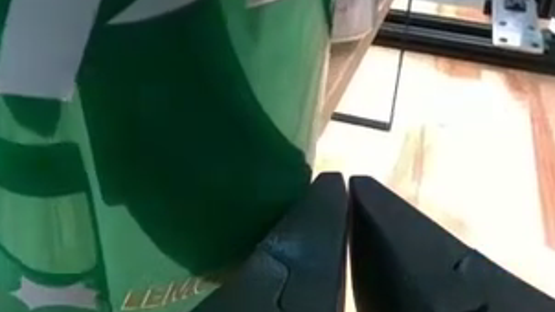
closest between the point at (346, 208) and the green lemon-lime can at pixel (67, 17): The green lemon-lime can at pixel (67, 17)
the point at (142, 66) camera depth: 0.07 m
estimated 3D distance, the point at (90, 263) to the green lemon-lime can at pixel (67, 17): 0.04 m
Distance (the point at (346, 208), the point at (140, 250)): 0.03 m
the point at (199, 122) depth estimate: 0.08 m
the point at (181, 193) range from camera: 0.08 m
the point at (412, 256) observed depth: 0.07 m
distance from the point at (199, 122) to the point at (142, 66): 0.01 m
